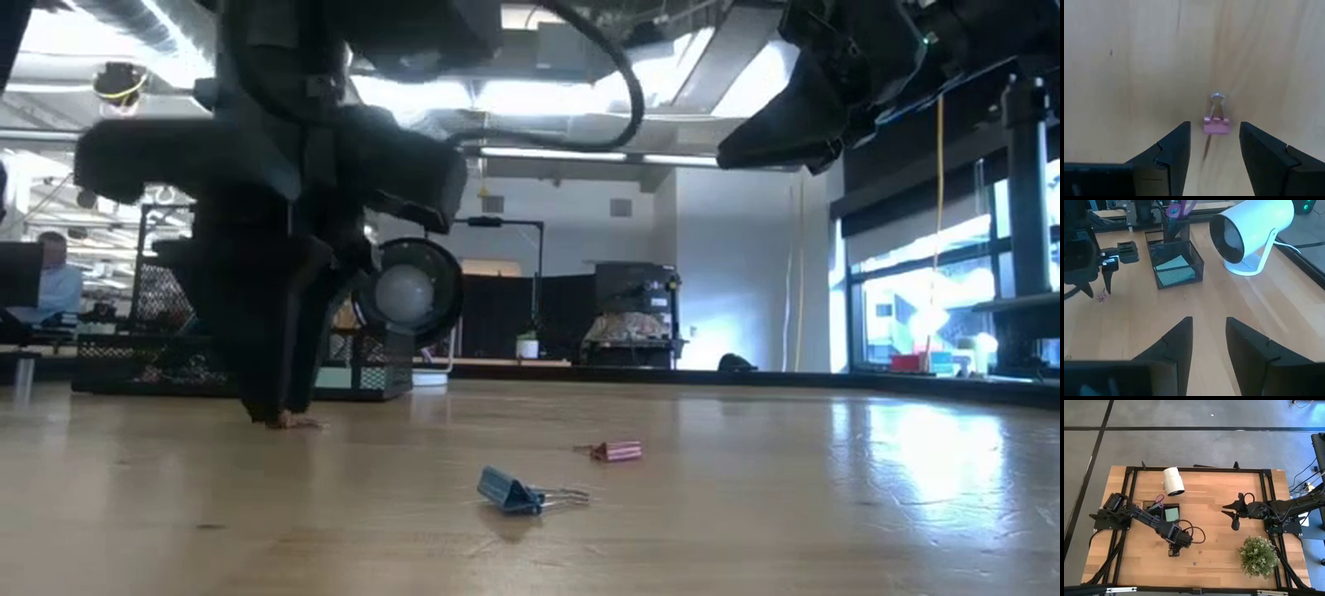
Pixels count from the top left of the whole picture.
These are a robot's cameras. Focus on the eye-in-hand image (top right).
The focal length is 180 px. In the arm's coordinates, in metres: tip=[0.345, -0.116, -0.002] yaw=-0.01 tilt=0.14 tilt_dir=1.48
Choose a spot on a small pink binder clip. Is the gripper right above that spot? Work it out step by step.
Small pink binder clip: at (1216, 125)
Where the gripper would land: (1211, 128)
Gap right in the picture ≈ 0.003 m
Gap up in the picture ≈ 0.002 m
Picture right, in the arm's axes = (cos(yaw), sin(yaw)) = (cos(-0.01), sin(-0.01)) = (1.000, -0.010)
Picture up, in the arm's axes = (-sin(yaw), cos(yaw)) = (0.010, 1.000)
Move = gap right × picture right + gap up × picture up = 0.003 × (1.000, -0.010) + 0.002 × (0.010, 1.000) = (0.003, 0.002) m
New position = tip + move = (0.345, -0.116) + (0.003, 0.002) = (0.348, -0.114) m
Distance to move = √(0.003² + 0.002²) = 0.004 m
Lined up (within 0.02 m)? 0.004 < 0.02, so yes
